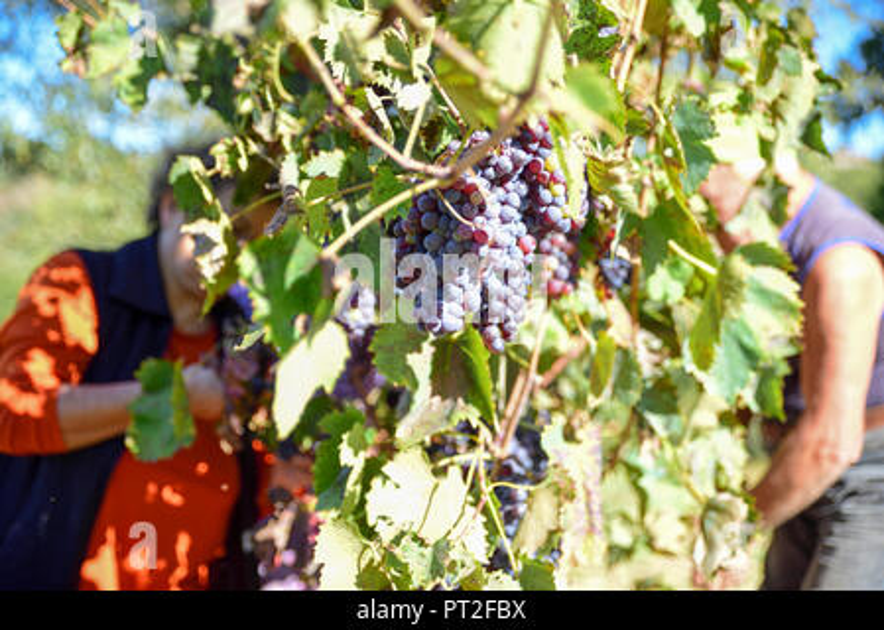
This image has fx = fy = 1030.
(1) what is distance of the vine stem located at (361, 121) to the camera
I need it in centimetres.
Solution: about 74.1 cm
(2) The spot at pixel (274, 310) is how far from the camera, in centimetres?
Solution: about 74.0 cm
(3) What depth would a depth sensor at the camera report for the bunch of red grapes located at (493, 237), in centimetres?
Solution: about 89.1 cm
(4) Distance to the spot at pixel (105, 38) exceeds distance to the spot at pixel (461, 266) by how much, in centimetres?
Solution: about 29.7 cm
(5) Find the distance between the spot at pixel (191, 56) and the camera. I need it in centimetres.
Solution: about 129.9 cm
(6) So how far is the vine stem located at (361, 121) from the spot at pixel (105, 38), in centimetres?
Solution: about 60.0 cm
